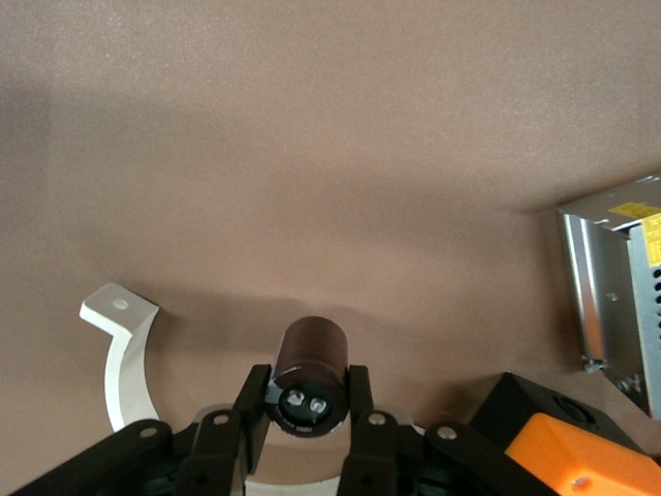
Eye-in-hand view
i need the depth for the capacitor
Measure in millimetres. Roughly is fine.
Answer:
137 mm or so.
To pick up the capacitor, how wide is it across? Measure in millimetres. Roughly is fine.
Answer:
Looks like 26 mm.
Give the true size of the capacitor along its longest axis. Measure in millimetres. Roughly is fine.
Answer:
Around 49 mm long.
